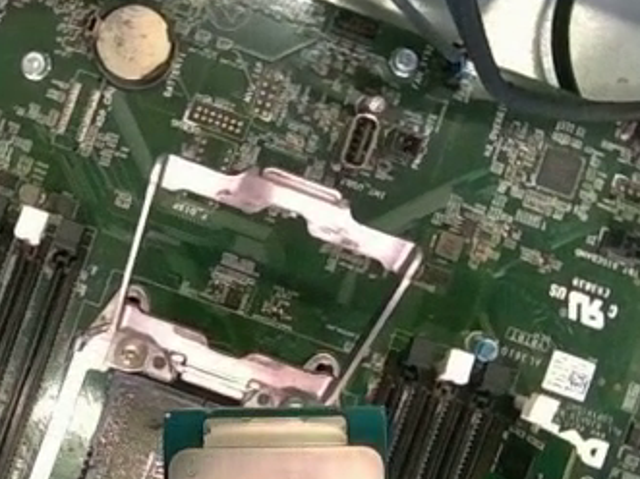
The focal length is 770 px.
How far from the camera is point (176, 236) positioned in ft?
0.68

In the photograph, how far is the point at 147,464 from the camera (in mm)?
204

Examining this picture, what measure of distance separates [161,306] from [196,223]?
25 millimetres

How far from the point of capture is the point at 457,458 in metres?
0.22

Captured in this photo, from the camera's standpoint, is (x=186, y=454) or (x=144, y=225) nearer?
(x=186, y=454)

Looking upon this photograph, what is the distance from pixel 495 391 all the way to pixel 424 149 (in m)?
0.07

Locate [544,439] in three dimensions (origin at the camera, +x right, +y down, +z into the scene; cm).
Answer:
(5.5, 5.0, 19.7)

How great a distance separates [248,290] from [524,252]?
78 millimetres

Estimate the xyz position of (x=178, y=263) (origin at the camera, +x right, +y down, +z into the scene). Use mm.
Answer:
(-39, 7, 208)

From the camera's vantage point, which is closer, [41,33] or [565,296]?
[41,33]

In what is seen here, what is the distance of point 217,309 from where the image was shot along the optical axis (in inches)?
8.25

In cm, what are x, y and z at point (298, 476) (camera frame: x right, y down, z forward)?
(-0.4, 4.7, 15.3)

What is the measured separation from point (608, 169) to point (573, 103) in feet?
0.08

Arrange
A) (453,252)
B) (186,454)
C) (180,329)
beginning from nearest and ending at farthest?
(186,454) < (180,329) < (453,252)

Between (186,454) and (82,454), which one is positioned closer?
(186,454)

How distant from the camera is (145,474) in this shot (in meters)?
0.20

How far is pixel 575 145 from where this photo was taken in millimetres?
223

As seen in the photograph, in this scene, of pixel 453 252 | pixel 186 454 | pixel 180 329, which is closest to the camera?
pixel 186 454

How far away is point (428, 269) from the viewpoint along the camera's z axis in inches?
8.57

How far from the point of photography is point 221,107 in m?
0.21

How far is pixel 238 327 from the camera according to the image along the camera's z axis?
0.691 ft

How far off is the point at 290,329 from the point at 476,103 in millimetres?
81
